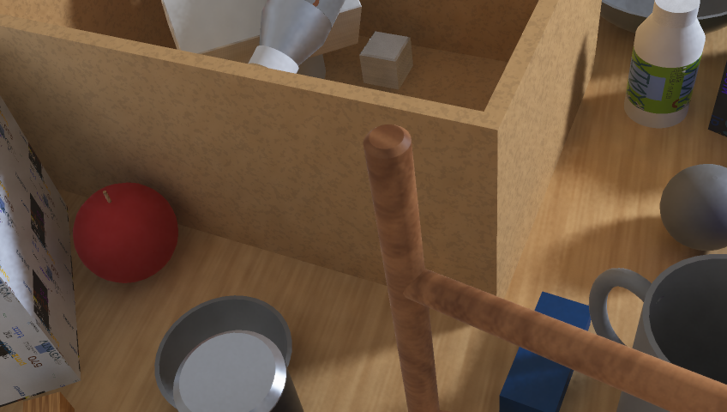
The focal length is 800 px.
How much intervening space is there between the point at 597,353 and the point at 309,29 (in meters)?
0.33

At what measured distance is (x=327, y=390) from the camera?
1.656 ft

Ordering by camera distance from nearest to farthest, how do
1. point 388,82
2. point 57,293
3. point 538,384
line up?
point 538,384, point 57,293, point 388,82

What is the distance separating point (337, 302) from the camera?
548 mm

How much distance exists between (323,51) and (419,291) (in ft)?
1.12

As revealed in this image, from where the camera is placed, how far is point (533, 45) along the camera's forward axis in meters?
0.44

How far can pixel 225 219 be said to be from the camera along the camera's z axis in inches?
22.76

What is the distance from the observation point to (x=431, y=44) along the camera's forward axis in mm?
709

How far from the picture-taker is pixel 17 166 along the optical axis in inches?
21.29

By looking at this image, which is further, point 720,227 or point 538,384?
point 720,227

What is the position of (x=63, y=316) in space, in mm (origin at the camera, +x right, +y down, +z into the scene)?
(-201, 74, 536)

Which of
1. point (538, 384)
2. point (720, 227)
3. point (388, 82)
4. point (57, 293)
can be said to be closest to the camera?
point (538, 384)

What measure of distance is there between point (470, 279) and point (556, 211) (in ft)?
0.36

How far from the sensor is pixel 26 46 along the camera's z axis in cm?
52.1

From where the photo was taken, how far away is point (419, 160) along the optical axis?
1.443 feet

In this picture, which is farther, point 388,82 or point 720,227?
point 388,82

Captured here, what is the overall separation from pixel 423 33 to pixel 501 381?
13.21 inches

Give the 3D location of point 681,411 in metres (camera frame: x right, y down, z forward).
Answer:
(0.084, 0.054, 0.212)

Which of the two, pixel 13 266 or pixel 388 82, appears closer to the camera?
pixel 13 266

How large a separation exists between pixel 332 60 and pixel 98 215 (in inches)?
10.67

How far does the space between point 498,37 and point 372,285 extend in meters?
0.25

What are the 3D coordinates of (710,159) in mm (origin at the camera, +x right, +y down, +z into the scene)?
(257, -35, 593)

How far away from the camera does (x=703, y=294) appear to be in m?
0.42
